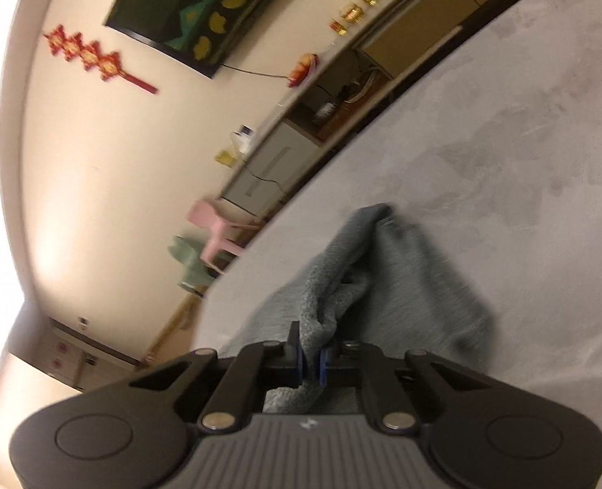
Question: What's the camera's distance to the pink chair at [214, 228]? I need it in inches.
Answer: 93.8 in, roughly.

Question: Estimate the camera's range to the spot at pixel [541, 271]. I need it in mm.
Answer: Its depth is about 144 mm.

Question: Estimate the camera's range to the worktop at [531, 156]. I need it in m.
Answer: Somewhere near 0.184 m.

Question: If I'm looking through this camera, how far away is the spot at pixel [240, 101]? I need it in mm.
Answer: Around 1696 mm.

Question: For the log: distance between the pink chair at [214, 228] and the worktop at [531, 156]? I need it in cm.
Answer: Roughly 236.8 cm in a straight line.

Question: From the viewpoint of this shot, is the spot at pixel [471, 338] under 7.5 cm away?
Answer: No.

